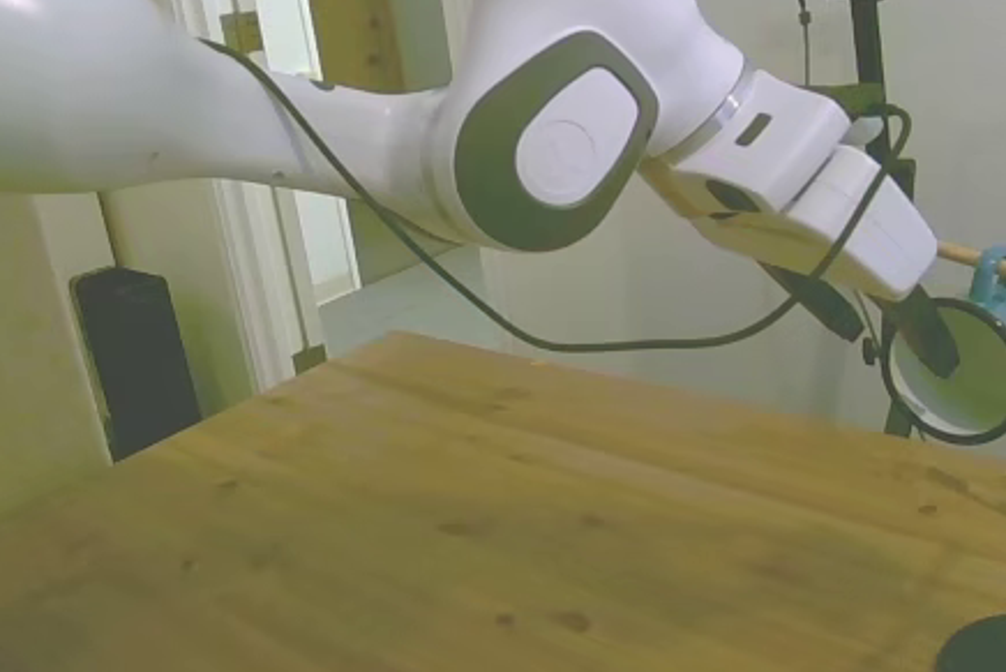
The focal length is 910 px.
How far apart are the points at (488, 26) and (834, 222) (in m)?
0.19
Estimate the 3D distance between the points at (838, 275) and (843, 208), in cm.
6.4
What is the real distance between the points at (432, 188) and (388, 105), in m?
0.09
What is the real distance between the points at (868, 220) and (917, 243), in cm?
3.0
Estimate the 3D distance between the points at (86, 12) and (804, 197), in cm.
32.7
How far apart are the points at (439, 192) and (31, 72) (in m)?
0.19
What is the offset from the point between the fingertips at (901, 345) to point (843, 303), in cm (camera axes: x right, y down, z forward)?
-2.6, -2.4, 3.1
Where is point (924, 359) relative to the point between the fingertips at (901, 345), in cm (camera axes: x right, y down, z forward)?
-0.7, 0.1, -5.1
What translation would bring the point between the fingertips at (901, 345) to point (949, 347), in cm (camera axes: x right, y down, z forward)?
0.7, -0.5, -5.1
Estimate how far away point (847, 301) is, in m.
0.61
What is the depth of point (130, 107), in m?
0.37
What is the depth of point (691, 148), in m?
0.47
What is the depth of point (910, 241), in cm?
44.5
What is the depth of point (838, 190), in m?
0.44
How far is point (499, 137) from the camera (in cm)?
41.5
